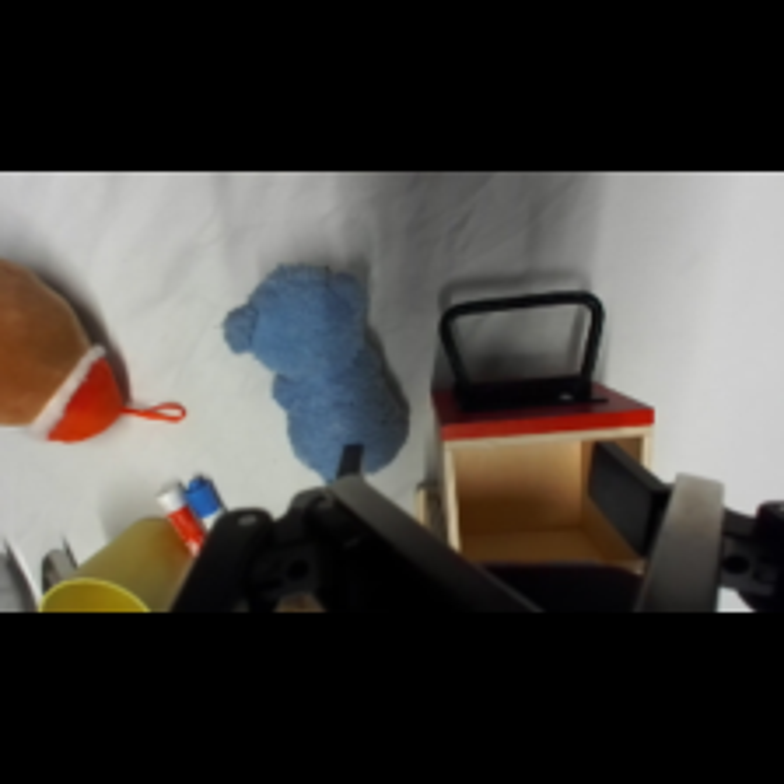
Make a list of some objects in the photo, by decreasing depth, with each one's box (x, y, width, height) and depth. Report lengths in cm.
- red marker: [158, 483, 48, 73], 33.1 cm
- blue marker: [186, 476, 38, 56], 32.9 cm
- wooden box: [434, 385, 220, 185], 32.9 cm
- yellow cup: [42, 518, 150, 94], 30.1 cm
- brown plush toy: [0, 259, 186, 182], 26.0 cm
- blue plush toy: [224, 266, 186, 214], 23.3 cm

